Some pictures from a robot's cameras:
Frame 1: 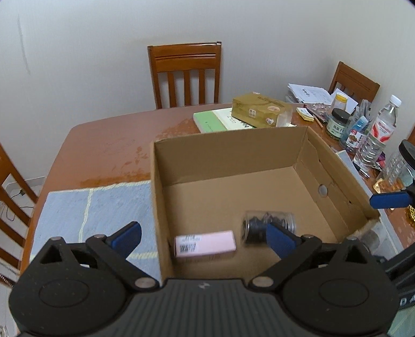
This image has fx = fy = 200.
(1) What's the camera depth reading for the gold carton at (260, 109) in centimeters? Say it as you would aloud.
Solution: forty-three centimetres
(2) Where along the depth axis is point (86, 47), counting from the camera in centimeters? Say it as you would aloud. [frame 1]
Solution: seventy-six centimetres
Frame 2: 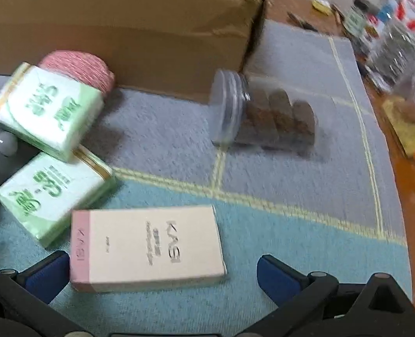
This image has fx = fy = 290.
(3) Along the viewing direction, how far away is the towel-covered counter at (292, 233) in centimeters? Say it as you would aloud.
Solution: nineteen centimetres
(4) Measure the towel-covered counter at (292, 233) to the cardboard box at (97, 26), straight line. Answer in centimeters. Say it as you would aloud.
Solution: twenty centimetres
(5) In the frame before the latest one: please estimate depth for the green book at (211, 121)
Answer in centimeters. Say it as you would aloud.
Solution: forty-nine centimetres
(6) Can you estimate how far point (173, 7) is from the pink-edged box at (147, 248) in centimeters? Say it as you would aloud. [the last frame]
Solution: fifteen centimetres
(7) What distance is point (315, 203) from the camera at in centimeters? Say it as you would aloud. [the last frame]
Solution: twenty centimetres
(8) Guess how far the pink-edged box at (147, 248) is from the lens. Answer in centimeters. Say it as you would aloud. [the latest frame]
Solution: fourteen centimetres
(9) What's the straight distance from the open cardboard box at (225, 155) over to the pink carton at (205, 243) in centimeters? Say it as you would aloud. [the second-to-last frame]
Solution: sixteen centimetres
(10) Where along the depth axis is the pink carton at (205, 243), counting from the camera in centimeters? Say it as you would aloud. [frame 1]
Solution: twenty-four centimetres
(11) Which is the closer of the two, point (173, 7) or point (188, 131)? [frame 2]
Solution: point (173, 7)
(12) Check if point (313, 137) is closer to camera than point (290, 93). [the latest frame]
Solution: yep
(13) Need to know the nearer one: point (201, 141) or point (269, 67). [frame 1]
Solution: point (201, 141)
